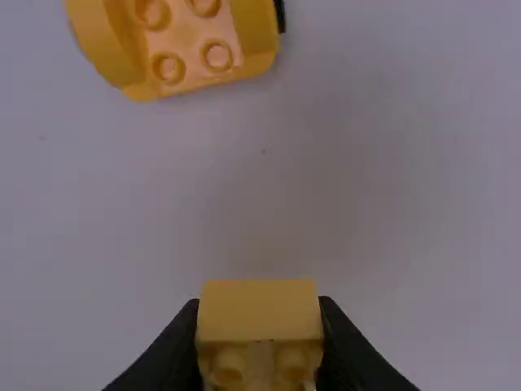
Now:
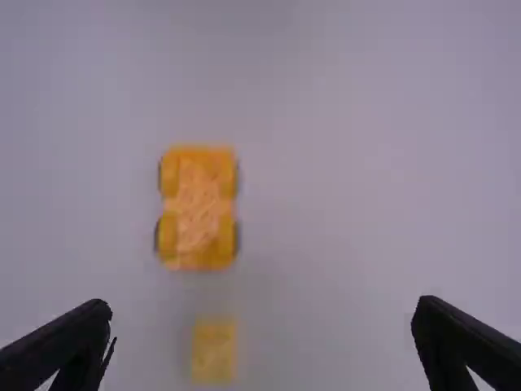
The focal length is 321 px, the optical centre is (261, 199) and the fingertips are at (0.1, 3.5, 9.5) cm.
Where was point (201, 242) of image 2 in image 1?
[186, 22]
